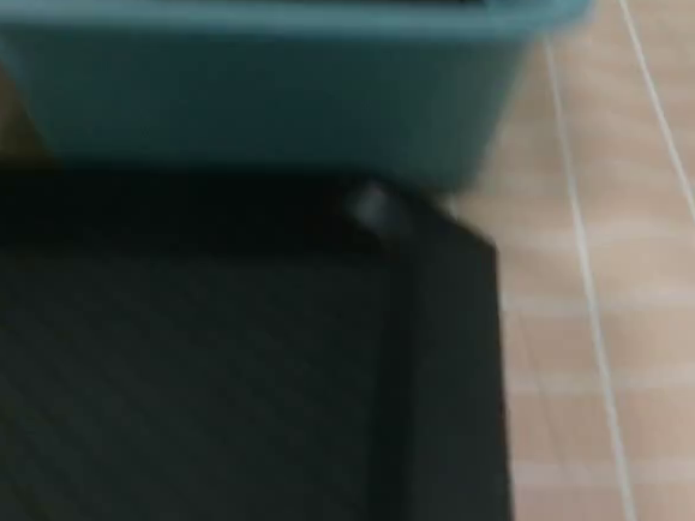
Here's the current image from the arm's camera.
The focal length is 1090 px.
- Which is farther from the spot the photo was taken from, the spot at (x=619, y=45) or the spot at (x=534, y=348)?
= spot at (x=619, y=45)
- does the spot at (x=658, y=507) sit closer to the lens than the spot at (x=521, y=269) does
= Yes.
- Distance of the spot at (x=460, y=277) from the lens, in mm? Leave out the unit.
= 336
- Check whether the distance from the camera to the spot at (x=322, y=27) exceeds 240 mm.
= Yes.
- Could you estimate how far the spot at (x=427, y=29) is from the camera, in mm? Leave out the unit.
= 350
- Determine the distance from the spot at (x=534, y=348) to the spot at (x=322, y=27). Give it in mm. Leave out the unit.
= 125
